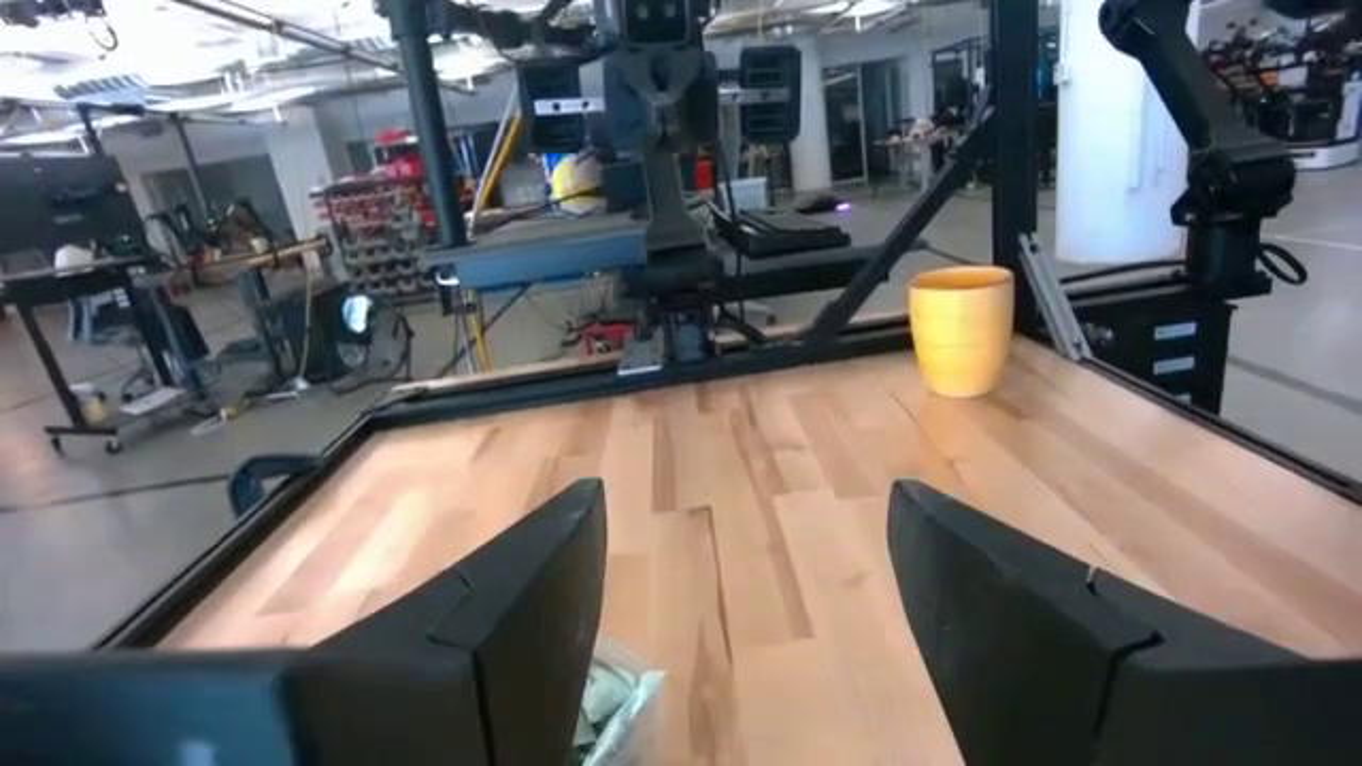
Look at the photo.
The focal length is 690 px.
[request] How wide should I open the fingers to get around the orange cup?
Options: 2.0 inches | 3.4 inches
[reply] 3.4 inches
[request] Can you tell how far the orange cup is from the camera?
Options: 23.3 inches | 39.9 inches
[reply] 23.3 inches
